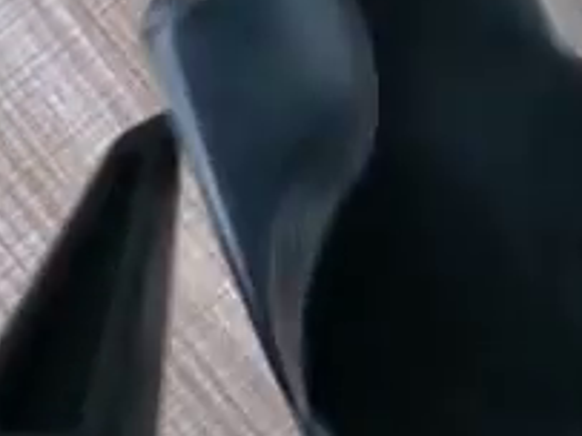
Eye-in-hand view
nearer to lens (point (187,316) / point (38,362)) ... point (38,362)
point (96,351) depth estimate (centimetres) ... 8.8
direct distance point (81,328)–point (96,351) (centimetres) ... 0.4
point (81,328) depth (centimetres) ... 9.1
